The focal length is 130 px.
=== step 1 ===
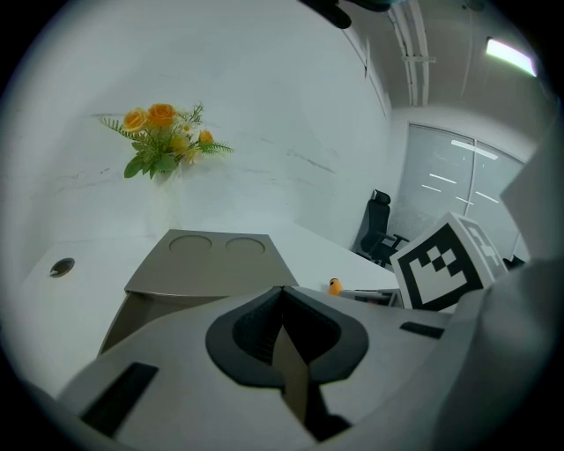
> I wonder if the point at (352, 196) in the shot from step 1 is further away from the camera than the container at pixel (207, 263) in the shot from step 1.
Yes.
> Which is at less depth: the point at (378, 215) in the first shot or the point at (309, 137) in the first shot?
point at (309, 137) in the first shot
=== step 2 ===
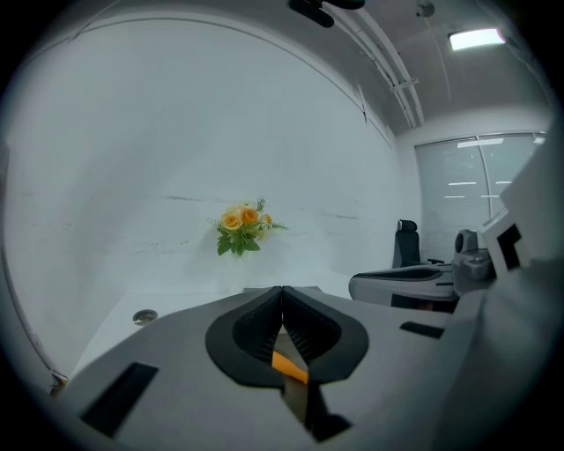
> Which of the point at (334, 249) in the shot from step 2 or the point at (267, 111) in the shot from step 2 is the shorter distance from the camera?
point at (267, 111) in the shot from step 2
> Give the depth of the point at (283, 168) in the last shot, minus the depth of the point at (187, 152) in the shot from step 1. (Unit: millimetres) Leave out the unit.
297
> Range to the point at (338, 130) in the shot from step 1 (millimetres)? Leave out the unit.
624
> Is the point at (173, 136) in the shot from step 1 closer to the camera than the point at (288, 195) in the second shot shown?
Yes.
